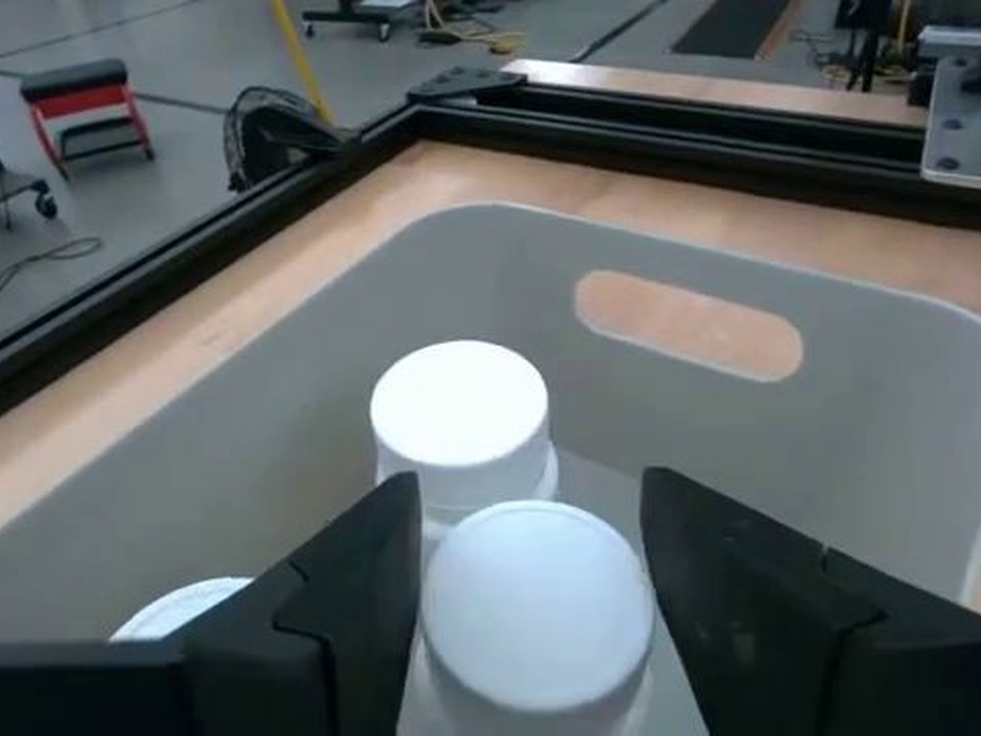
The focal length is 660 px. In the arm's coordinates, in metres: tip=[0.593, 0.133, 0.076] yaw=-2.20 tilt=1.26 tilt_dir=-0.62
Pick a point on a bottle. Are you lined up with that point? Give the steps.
Bottle: at (456, 405)
Spot straight below the gripper: (521, 678)
Gap right in the image ≈ -0.012 m
Gap up in the image ≈ 0.018 m
Image right, in the arm's axes = (cos(yaw), sin(yaw)) = (cos(-2.20), sin(-2.20)) = (-0.589, -0.808)
Image up, in the arm's axes = (-sin(yaw), cos(yaw)) = (0.808, -0.589)
Move = gap right · image right + gap up · image up = -0.012 · (-0.589, -0.808) + 0.018 · (0.808, -0.589) = (0.022, -0.001) m
Target = tip + move = (0.593, 0.133) + (0.022, -0.001) = (0.615, 0.132) m
Distance to move = √(0.022² + (-0.001)²) = 0.022 m
Lined up (within 0.02 m)? 0.022 ≥ 0.02, so no
